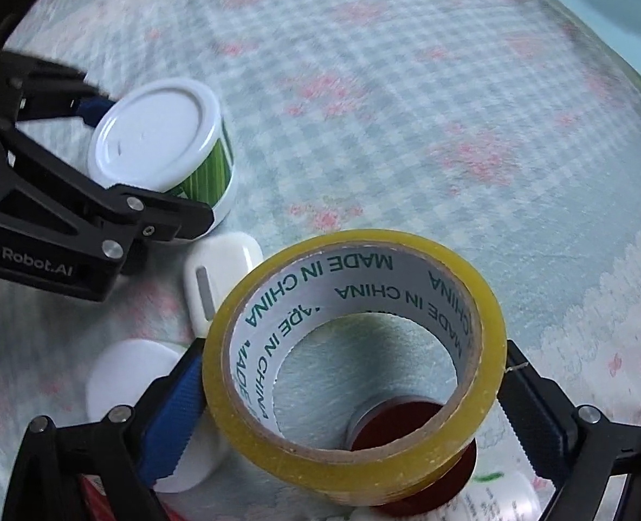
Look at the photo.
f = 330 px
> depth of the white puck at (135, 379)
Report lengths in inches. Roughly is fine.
5in.
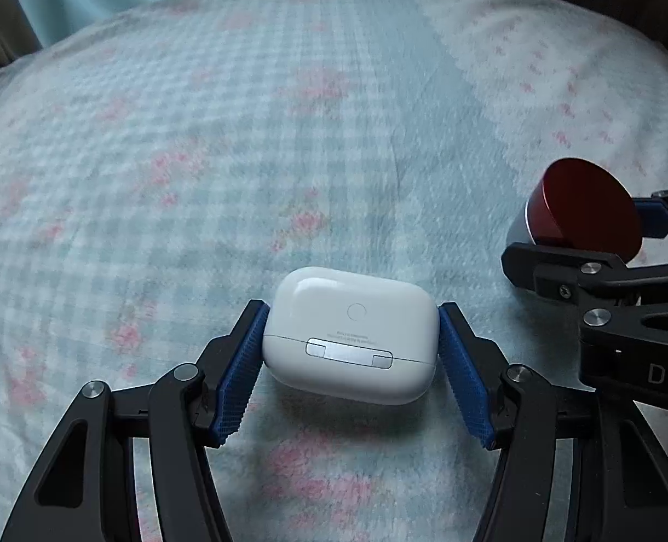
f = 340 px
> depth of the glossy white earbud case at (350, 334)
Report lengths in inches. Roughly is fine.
4in.
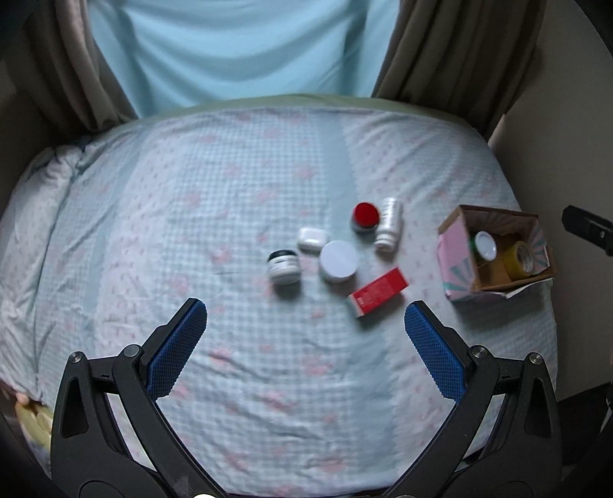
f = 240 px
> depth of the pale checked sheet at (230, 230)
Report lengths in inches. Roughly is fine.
18in.
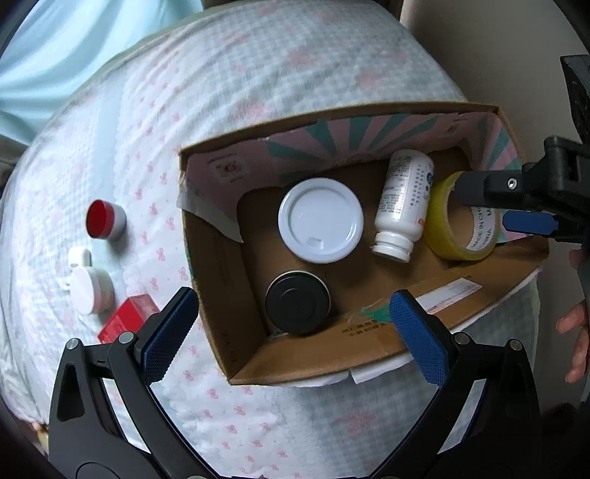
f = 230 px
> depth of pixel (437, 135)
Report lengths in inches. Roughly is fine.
7in.
